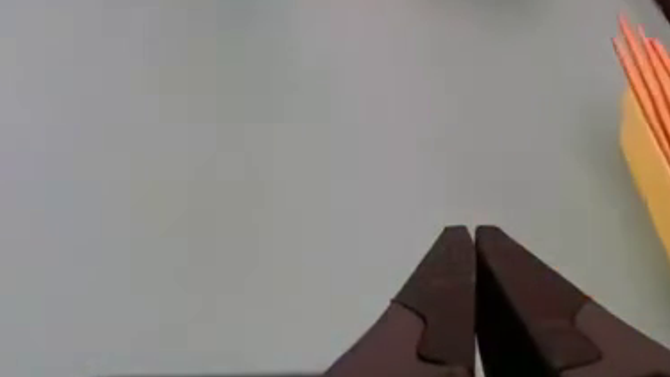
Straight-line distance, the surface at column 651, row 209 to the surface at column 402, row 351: 38 centimeters.
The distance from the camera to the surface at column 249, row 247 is 39 centimeters.
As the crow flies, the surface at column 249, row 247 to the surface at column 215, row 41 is 19 centimeters.
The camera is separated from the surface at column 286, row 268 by 38 centimeters.
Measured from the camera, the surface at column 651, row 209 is 38 centimeters away.
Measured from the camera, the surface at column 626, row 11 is 49 centimeters away.
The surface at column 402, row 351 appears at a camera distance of 6 centimeters.
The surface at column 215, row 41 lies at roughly 48 centimeters from the camera.
